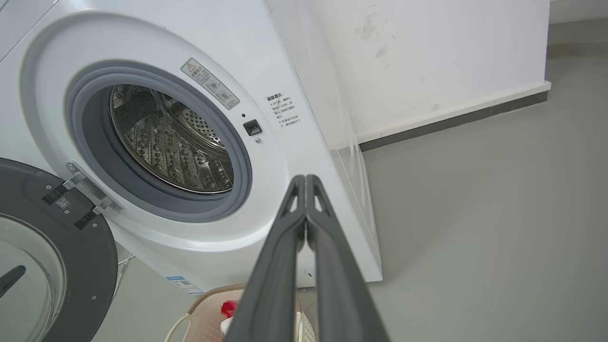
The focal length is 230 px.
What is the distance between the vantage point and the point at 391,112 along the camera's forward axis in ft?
3.00

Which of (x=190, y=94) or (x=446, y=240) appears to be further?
(x=446, y=240)

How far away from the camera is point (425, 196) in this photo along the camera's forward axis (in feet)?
2.37

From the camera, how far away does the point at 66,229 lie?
0.45 meters

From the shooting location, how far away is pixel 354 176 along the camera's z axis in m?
0.54

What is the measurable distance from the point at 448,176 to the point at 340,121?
441 mm

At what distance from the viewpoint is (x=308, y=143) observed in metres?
0.34

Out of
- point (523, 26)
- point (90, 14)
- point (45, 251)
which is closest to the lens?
point (90, 14)

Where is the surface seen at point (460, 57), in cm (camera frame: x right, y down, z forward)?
(52.5, -36.6, 75.9)

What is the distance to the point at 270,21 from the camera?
0.837ft

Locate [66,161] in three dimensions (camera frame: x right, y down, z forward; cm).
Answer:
(-48.4, -1.4, 46.3)

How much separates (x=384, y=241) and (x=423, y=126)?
516mm

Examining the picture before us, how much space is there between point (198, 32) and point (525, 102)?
1.07 meters

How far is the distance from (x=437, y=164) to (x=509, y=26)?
467 millimetres

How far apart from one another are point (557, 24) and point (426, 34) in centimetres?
94.1

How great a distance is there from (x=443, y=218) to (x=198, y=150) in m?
0.81

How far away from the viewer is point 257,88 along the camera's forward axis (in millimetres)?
302

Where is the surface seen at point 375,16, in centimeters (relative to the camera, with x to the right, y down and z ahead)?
(23.2, -47.9, 72.9)

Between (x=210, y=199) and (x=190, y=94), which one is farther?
(x=210, y=199)

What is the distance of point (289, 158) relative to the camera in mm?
363

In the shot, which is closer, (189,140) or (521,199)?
(521,199)

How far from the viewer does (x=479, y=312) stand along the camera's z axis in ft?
1.48

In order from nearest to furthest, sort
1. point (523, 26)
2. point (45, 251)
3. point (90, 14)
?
point (90, 14), point (45, 251), point (523, 26)
